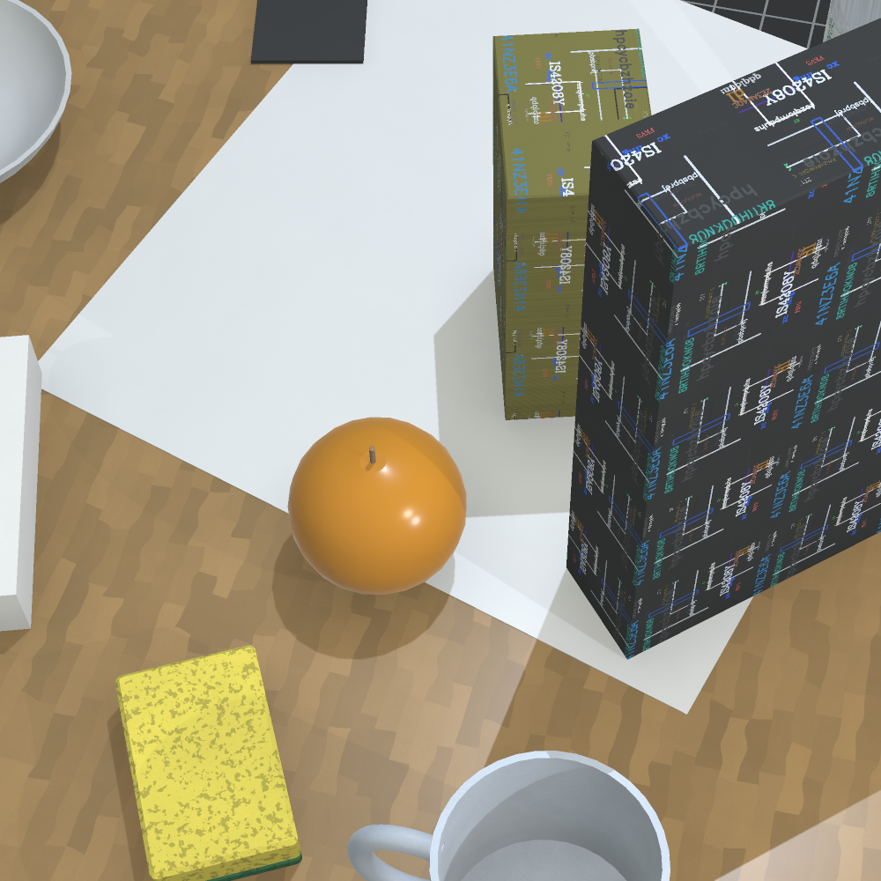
- Which has the larger distance to the camera, pixel <816, 77> or pixel <556, 314>?
- pixel <556, 314>
- For the log: distance between pixel <570, 358> and the box @ <551, 197>? I need it in cm.
- around 11.5 cm
- please estimate depth for pixel <570, 358>
I need it in cm.
- around 88.7 cm
- distance from camera to the box @ <551, 197>? I need it in cm.
- around 79.2 cm
- Of pixel <322, 40> and pixel <756, 468>, which one is farther from the camera?
- pixel <322, 40>
- Can you tell how far pixel <701, 595> is from the camera? I need it in cm.
- around 84.0 cm
- Camera-to-sponge @ <207, 769> range? I need it in cm.
- around 80.5 cm
- Find the depth of pixel <167, 689>. I need it in cm.
- around 82.6 cm
